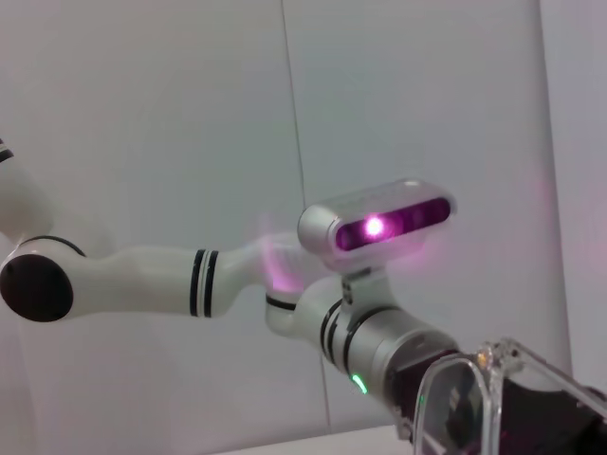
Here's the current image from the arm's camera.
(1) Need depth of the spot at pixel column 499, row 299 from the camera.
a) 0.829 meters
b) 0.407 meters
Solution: a
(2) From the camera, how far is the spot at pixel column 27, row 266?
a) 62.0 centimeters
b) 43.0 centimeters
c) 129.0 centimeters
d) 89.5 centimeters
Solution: b
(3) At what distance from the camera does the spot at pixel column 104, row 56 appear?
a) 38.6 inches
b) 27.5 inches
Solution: b
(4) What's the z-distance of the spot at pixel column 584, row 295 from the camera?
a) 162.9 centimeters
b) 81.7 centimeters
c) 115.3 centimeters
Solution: b
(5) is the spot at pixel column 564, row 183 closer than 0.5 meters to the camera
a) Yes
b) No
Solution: b
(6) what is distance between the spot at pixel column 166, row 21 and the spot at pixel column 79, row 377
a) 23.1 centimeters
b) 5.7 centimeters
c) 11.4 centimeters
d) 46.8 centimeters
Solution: d
